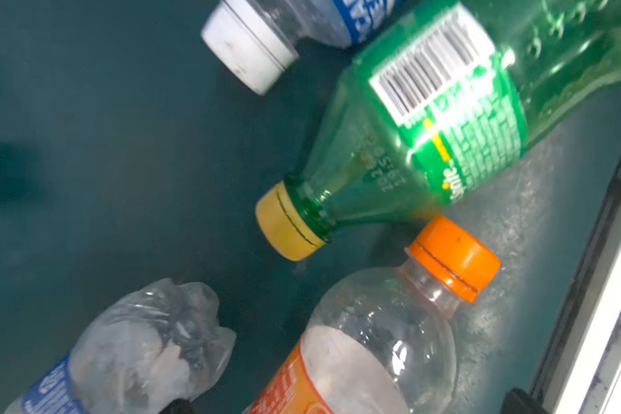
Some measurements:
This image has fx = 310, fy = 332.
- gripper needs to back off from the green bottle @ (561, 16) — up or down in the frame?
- Down
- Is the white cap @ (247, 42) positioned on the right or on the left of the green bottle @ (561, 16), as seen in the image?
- Left
